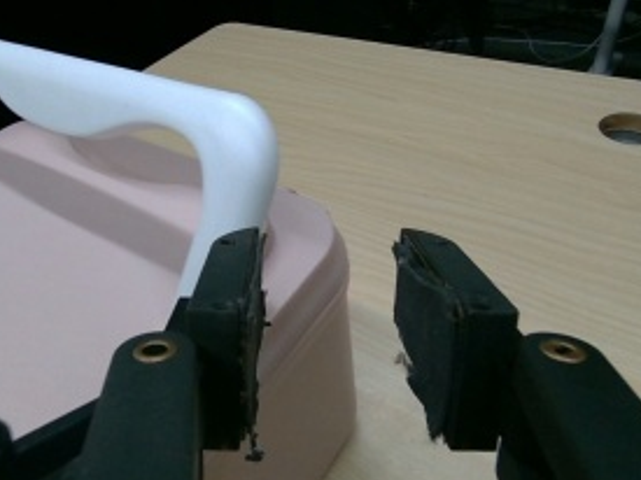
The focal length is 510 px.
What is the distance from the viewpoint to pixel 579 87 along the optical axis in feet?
1.638

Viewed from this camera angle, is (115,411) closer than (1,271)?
Yes

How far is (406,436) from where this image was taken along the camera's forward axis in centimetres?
27.5

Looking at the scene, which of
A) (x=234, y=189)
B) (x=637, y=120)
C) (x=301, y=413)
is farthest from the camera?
(x=637, y=120)

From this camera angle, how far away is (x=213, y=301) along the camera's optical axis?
2.93 inches

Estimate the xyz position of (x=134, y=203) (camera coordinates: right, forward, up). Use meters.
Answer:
(-0.077, 0.203, 0.015)

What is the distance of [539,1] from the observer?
6.746 ft

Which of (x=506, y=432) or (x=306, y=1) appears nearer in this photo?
(x=506, y=432)

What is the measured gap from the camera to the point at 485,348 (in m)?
0.075

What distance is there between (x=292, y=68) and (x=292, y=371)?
48.9 cm

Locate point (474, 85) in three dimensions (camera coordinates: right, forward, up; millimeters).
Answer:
(155, 524, 157)

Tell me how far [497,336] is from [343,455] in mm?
221

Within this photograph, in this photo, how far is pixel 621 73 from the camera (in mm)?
1653

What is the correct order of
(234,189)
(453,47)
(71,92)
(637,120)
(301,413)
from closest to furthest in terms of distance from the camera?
(234,189) → (71,92) → (301,413) → (637,120) → (453,47)

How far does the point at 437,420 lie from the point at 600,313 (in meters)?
0.280

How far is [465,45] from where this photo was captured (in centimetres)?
192.7

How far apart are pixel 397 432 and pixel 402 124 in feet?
0.992

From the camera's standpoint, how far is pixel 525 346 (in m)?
0.074

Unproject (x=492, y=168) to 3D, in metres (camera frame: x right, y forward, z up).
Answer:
(0.141, 0.426, 0.059)

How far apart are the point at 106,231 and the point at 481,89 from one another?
1.416 ft

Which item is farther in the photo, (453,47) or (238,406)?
(453,47)

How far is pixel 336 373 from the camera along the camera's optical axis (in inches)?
8.57

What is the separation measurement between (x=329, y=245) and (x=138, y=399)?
0.124 metres
